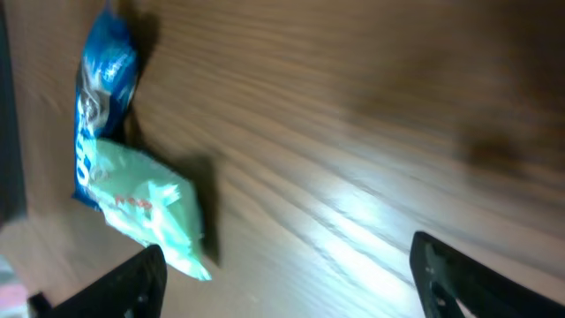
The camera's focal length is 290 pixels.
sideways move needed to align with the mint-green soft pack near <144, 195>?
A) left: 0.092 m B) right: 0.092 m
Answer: A
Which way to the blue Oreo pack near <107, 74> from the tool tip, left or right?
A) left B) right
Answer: A
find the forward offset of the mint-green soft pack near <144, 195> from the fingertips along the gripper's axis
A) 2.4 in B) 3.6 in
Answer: B
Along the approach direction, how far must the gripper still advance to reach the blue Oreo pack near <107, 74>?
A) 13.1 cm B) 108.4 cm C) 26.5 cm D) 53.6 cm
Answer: A
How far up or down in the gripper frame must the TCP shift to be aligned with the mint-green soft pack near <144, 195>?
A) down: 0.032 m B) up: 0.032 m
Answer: A
